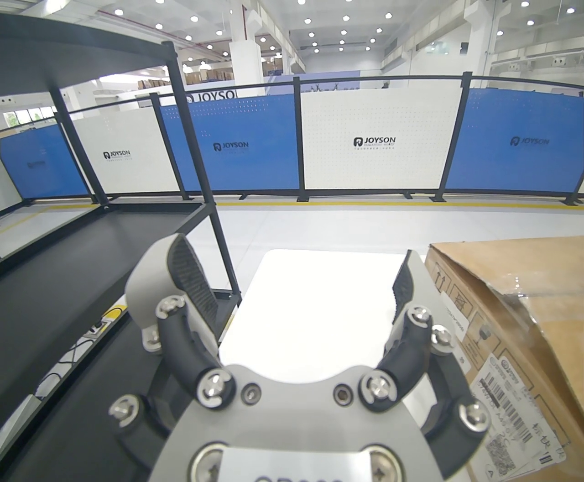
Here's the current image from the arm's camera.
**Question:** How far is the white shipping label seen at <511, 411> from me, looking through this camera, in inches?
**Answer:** 6.0 in

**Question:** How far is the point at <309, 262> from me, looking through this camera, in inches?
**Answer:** 20.5 in

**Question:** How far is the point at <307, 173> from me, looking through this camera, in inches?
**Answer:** 96.0 in

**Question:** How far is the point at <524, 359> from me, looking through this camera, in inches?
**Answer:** 5.7 in

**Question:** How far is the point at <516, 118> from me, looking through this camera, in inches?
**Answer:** 73.0 in

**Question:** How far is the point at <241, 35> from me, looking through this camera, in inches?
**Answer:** 121.2 in

